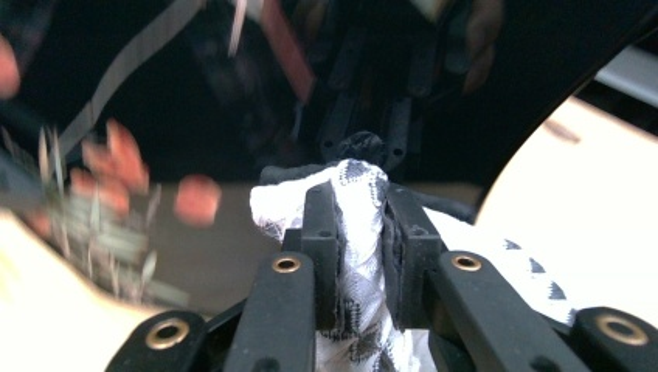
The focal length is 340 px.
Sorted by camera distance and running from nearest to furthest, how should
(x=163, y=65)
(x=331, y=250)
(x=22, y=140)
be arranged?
1. (x=331, y=250)
2. (x=163, y=65)
3. (x=22, y=140)

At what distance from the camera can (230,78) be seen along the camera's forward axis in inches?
3.87

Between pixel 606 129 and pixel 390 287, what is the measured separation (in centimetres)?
42.9

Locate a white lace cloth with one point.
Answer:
(353, 186)

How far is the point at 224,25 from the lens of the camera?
9.0 cm

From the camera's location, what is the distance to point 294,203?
0.312 feet

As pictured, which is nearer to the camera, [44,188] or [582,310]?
[582,310]

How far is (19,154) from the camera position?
12.1 cm

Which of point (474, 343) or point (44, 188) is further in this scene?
point (44, 188)

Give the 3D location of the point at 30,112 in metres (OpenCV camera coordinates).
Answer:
(-0.100, -0.025, 0.112)

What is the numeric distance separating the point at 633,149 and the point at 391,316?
0.425 metres

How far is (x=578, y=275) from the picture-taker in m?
0.229

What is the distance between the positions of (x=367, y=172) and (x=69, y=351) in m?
0.155

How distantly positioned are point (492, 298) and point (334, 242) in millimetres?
32

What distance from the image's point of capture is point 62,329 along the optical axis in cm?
15.1

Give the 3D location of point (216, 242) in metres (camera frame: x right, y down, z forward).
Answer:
(-0.046, 0.023, 0.139)

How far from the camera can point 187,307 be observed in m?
0.168

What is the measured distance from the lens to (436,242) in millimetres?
73
